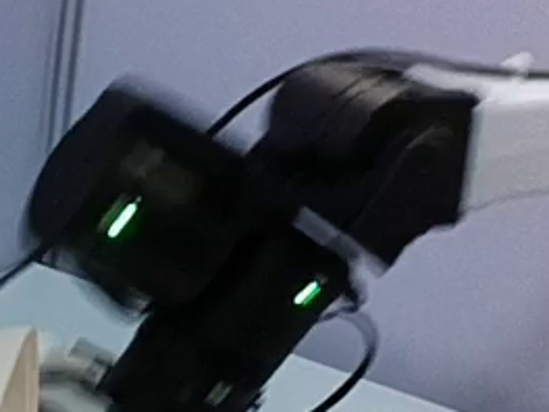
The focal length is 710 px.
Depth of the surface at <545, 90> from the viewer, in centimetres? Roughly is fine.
32
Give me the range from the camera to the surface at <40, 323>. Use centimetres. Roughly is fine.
77
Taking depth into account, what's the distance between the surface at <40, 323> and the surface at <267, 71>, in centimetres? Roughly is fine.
40
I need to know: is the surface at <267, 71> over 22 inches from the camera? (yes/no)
yes
